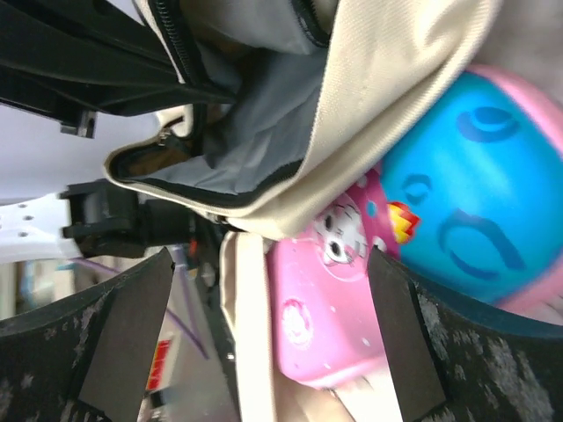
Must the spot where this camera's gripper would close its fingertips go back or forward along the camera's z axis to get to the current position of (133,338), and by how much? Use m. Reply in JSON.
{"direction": "back", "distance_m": 0.040}

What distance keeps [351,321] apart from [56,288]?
557 millimetres

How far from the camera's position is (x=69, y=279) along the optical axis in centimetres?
56.8

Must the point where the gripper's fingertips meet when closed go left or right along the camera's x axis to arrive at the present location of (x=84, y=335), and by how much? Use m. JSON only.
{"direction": "left", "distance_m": 0.042}

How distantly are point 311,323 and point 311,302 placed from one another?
0.013 meters

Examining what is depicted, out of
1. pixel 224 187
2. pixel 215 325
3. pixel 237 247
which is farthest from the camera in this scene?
pixel 215 325

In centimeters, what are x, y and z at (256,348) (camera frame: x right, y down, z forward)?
(-1.9, 9.5, 24.2)

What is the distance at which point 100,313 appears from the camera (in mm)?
90

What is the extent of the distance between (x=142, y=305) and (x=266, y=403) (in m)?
0.163

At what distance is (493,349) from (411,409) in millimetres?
53

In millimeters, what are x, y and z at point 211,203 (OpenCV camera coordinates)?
(-42, -5, 202)

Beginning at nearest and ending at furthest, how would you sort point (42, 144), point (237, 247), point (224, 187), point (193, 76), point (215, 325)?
point (193, 76) < point (224, 187) < point (237, 247) < point (215, 325) < point (42, 144)

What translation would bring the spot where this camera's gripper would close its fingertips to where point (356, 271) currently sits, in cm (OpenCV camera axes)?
(4.1, 0.9, 1.9)

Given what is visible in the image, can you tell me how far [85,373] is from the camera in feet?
0.273

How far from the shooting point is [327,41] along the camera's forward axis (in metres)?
0.158

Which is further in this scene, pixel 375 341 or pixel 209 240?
pixel 209 240

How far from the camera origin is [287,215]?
0.165 meters

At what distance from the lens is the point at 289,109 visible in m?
0.200

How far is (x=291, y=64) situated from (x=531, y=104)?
128 millimetres

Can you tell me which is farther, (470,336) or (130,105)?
(130,105)

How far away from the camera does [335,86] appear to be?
0.381 feet

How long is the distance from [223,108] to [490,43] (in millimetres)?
162

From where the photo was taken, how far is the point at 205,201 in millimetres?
204

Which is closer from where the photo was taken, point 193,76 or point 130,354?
point 130,354

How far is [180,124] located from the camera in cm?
24.0

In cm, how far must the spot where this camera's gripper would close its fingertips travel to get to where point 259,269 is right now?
8.9

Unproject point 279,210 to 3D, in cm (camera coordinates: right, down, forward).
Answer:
(-0.2, -0.1, 16.9)
